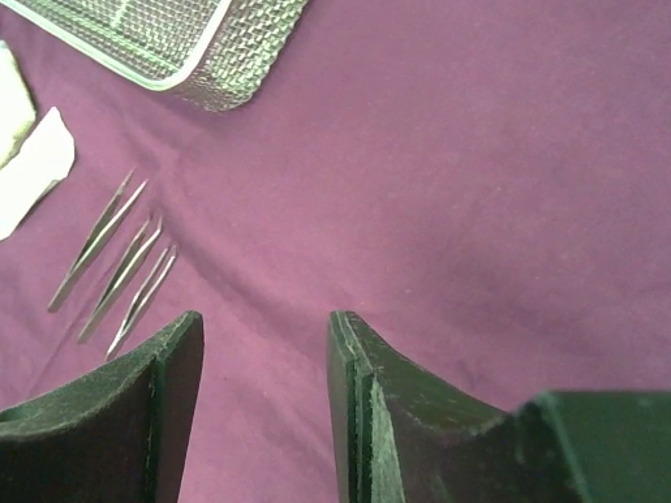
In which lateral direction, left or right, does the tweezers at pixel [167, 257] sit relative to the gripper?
left
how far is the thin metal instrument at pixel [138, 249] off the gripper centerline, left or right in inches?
left: 3.8 inches
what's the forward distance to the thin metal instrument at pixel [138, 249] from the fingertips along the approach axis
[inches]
6.2 inches
